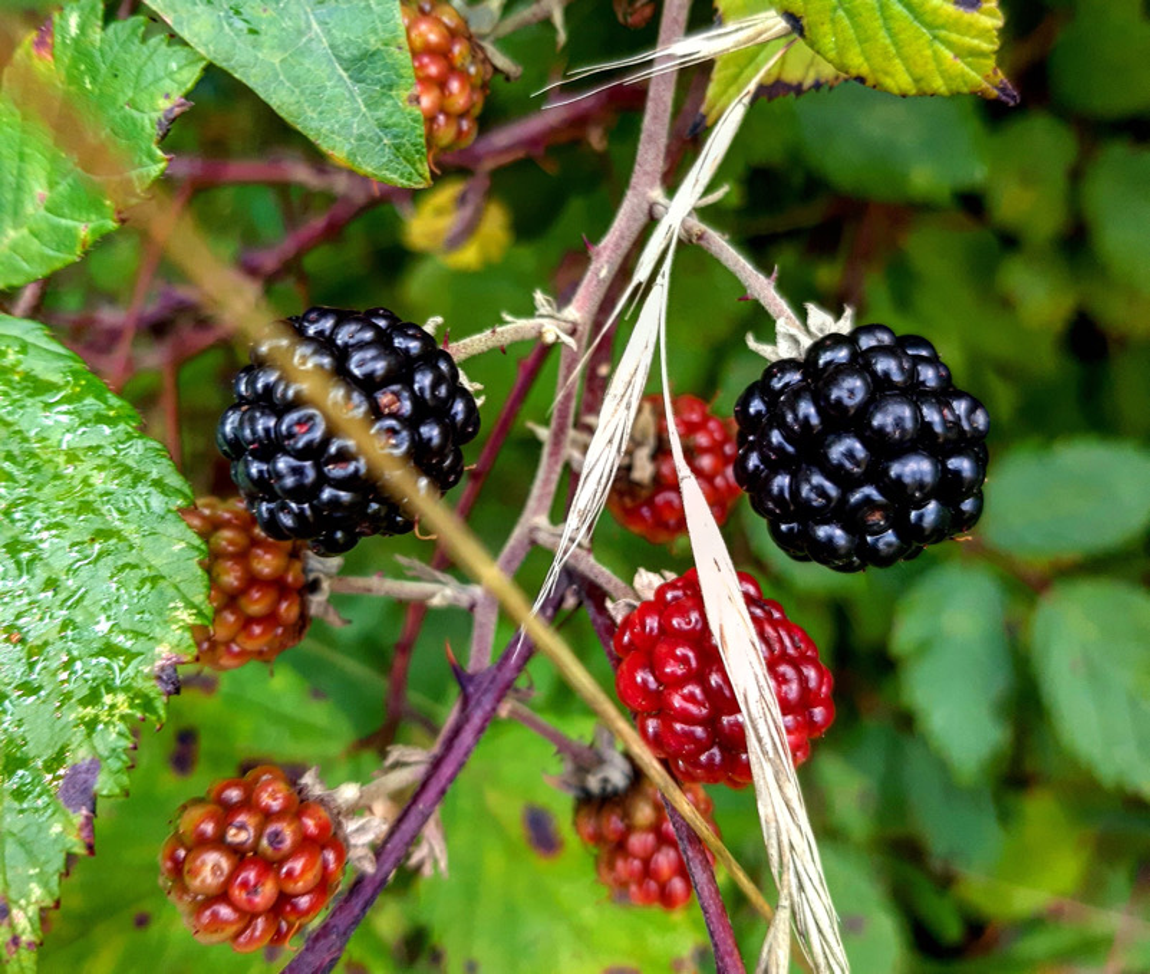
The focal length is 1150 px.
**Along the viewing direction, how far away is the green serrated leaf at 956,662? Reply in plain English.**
The estimated depth of the green serrated leaf at 956,662 from the camera is 0.158 m.

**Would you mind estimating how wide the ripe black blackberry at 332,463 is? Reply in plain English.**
The true width of the ripe black blackberry at 332,463 is 0.019 m.

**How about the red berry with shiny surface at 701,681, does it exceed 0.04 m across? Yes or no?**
no

